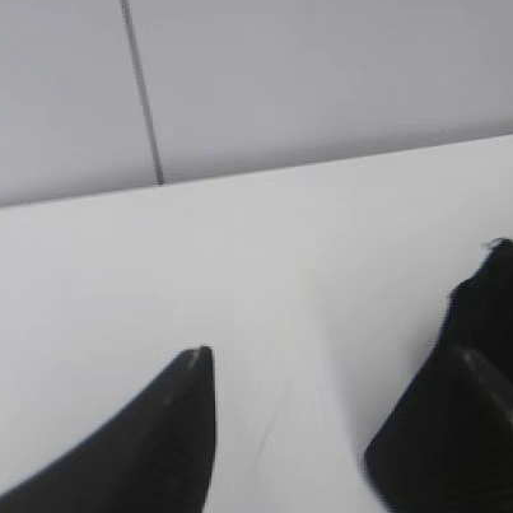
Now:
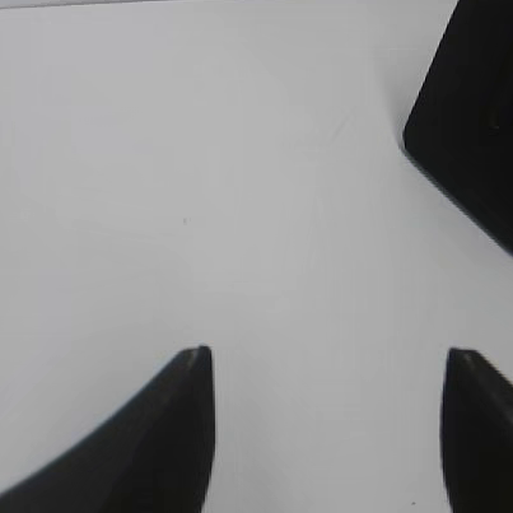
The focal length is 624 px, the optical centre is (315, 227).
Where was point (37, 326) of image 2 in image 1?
out of view
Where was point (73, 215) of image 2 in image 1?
out of view
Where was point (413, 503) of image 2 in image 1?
out of view
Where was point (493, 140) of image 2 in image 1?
out of view
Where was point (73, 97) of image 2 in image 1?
out of view
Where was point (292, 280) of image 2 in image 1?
out of view
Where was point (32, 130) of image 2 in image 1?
out of view
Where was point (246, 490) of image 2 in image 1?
out of view
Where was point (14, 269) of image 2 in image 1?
out of view
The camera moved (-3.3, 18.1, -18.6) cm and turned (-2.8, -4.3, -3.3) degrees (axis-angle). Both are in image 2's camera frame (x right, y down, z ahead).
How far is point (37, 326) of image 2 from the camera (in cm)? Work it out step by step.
Same point in image 1: out of view, so can't triangulate
Depth by eye ≈ 38.5 cm
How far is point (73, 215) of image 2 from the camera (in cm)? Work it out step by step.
Same point in image 1: out of view, so can't triangulate
Depth by eye ≈ 45.0 cm
